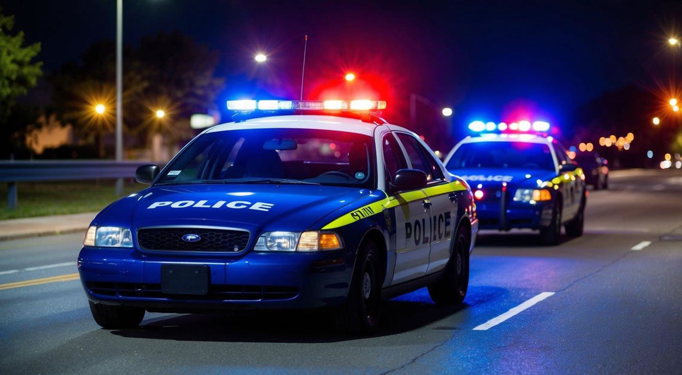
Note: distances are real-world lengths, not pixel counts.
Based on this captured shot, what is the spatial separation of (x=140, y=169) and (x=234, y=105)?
1.01 metres

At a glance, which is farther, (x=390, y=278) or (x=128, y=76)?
(x=128, y=76)

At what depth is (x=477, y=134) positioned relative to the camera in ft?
61.0

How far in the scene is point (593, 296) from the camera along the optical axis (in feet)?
35.9

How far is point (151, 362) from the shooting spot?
6.98 m

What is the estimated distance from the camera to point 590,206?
100ft

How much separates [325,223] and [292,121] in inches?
74.8

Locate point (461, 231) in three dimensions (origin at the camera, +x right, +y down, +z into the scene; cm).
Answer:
(111, 41, 1045)

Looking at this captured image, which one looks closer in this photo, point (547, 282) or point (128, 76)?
point (547, 282)

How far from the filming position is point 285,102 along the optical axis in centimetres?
948

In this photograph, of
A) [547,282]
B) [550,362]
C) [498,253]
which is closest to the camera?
[550,362]

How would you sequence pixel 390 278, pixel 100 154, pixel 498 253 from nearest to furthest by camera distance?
pixel 390 278 → pixel 498 253 → pixel 100 154

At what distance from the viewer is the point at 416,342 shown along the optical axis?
314 inches

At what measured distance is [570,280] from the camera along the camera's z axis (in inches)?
488

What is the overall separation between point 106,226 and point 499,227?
997 centimetres

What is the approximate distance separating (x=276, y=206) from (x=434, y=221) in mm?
2190

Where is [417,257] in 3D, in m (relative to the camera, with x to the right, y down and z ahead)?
(0.62, 0.56, 9.07)

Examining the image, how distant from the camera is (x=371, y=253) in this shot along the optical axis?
811 centimetres

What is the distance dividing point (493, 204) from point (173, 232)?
9.84 m

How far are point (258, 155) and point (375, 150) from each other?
37.1 inches

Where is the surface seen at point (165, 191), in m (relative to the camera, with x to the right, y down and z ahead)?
(-1.29, 0.03, 8.34)

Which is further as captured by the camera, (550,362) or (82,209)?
(82,209)

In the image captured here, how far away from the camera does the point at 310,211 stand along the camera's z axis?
7660mm
